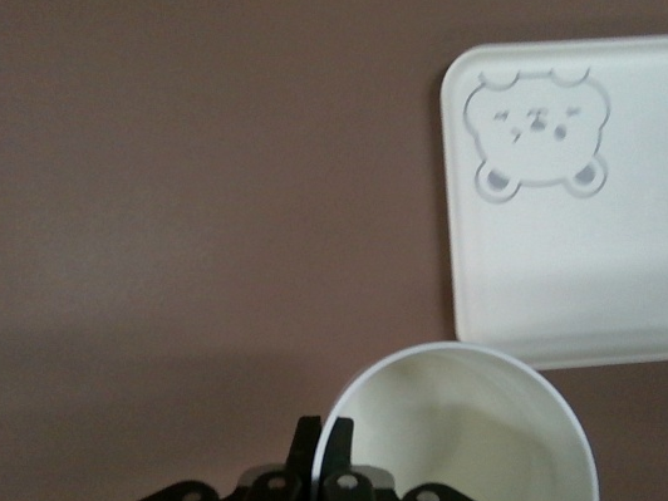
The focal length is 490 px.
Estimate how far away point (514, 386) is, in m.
0.17
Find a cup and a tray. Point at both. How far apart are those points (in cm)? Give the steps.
Cup: at (457, 414), depth ≈ 19.3 cm
Tray: at (599, 153), depth ≈ 34.0 cm
Offset in the image plane ≈ 19.4 cm
Depth offset = 34.0 - 19.3 = 14.7 cm
Distance = √(offset in the image plane² + depth offset²) = √(19.4² + 14.7²) = 24.3 cm
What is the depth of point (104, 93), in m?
0.33
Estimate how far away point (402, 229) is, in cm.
33.9
